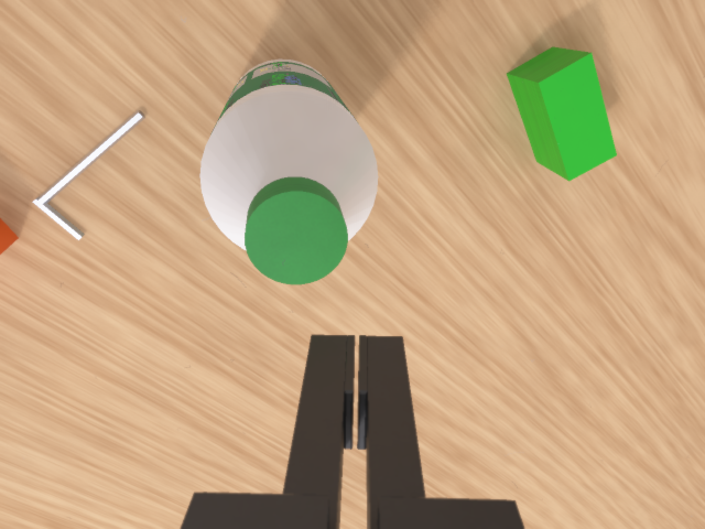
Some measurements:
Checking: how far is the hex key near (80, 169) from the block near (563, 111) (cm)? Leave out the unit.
27.4
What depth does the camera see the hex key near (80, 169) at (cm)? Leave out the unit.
27.8
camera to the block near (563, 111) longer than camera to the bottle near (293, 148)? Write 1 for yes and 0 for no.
1
